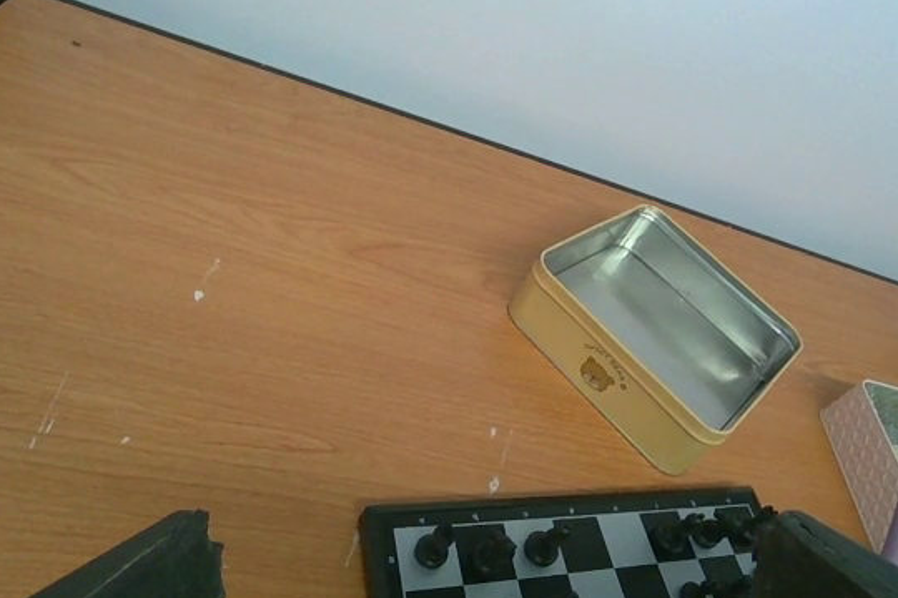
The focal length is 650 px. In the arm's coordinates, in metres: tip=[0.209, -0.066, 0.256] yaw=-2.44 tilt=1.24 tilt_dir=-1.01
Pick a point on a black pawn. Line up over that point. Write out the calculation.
Black pawn: pixel (431, 548)
Going straight down, the gripper lands: below the picture
Error right in the picture ≈ 0.057 m
Error up in the picture ≈ 0.103 m
Picture right, in the arm's axes = (cos(yaw), sin(yaw)) = (cos(-2.44), sin(-2.44)) = (-0.764, -0.645)
Picture up, in the arm's axes = (-sin(yaw), cos(yaw)) = (0.645, -0.764)
Move = error right · picture right + error up · picture up = 0.057 · (-0.764, -0.645) + 0.103 · (0.645, -0.764) = (0.023, -0.115) m
Target = tip + move = (0.209, -0.066) + (0.023, -0.115) = (0.232, -0.181) m
Distance to move = √(0.023² + (-0.115)²) = 0.117 m
Lined up before moving (within 0.02 m)? 0.117 ≥ 0.02, so no
